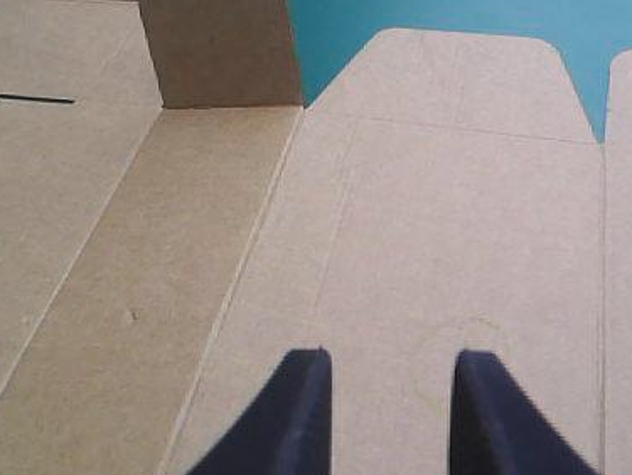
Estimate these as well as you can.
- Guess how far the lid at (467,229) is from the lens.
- 0.451 m
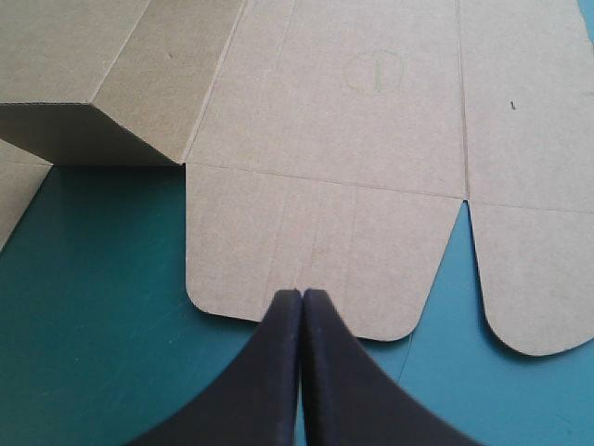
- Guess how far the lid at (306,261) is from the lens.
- 0.269 m
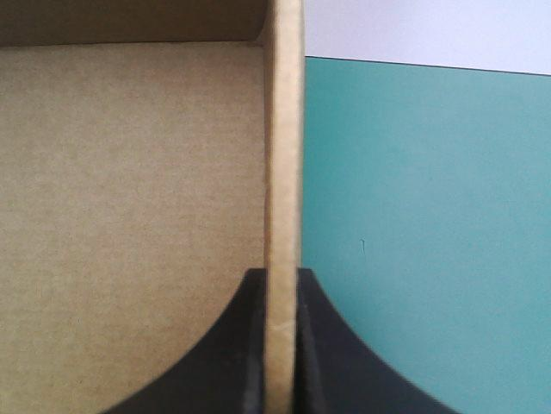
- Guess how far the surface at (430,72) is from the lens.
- 0.463 m
